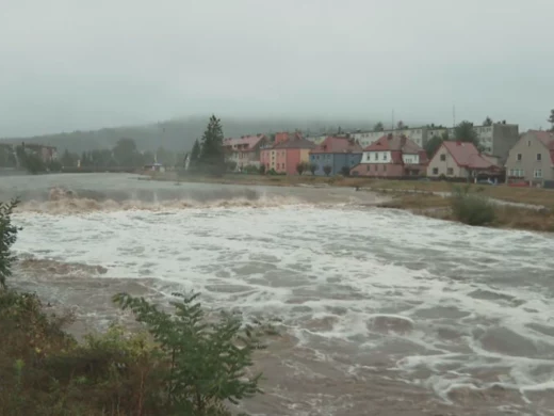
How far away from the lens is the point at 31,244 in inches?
870

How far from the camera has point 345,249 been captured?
73.7ft

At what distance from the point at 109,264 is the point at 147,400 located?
520 inches

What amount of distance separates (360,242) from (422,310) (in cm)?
1245

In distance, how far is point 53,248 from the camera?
21.4 meters

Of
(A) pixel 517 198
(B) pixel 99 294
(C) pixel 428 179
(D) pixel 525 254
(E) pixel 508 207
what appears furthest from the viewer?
(C) pixel 428 179

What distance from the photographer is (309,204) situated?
48.4m

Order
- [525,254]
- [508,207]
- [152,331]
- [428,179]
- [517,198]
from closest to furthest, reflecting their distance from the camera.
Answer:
[152,331] < [525,254] < [508,207] < [517,198] < [428,179]

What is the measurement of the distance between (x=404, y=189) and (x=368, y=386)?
58427 mm

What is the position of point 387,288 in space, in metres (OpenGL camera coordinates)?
(2.68, -1.95, -14.74)

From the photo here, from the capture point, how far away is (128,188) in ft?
209

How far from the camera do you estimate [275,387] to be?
7.29 m

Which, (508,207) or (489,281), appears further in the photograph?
(508,207)

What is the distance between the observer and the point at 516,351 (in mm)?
9407

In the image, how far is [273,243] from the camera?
78.2 ft

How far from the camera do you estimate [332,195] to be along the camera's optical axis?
59602 millimetres

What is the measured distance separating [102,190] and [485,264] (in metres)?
44.8

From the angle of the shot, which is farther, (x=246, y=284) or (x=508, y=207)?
(x=508, y=207)

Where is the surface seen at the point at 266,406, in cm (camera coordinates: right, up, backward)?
(-11, -216, -662)

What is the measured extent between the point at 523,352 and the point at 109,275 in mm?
10365

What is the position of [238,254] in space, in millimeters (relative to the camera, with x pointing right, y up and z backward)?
(-1316, -1570, -20624)

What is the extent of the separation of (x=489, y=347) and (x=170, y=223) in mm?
24109
